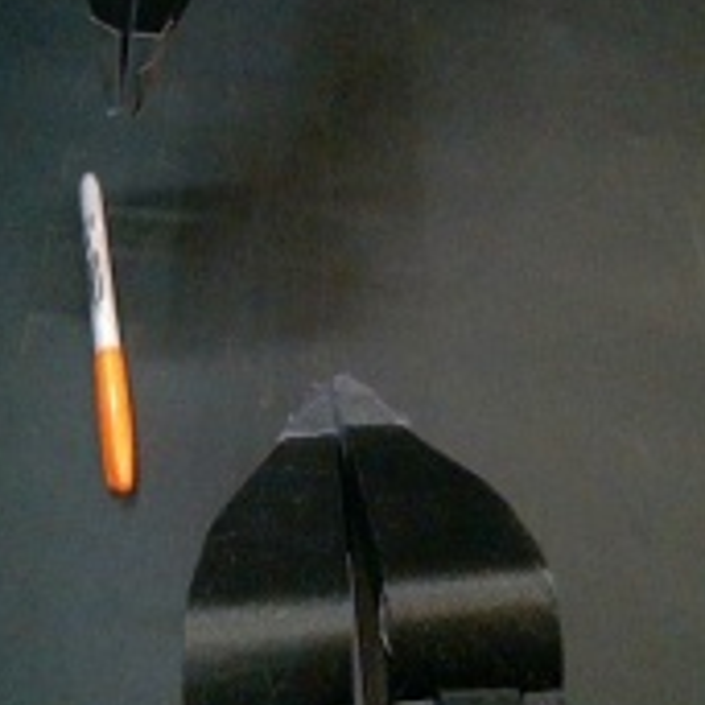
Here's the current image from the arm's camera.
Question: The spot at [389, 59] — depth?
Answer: 40.2 cm

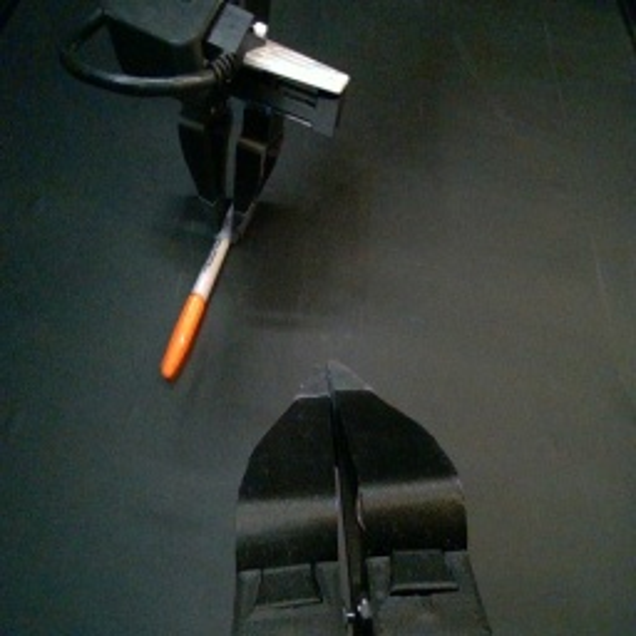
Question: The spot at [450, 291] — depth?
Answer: 32.6 cm

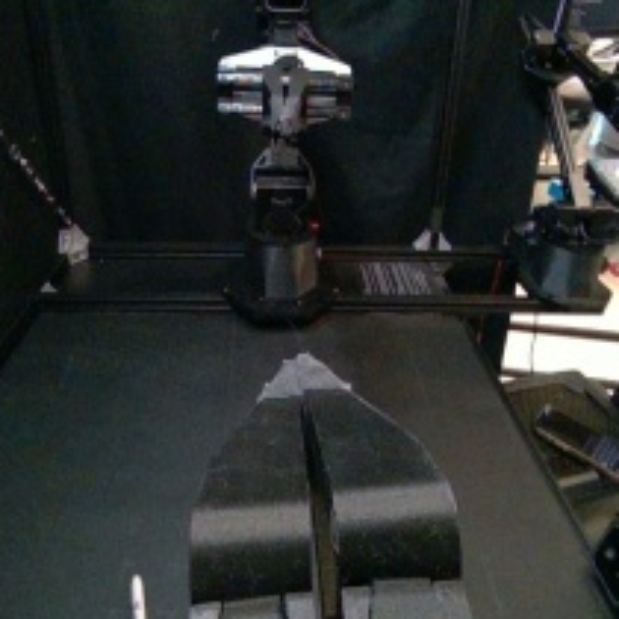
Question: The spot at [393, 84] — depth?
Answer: 92.2 cm

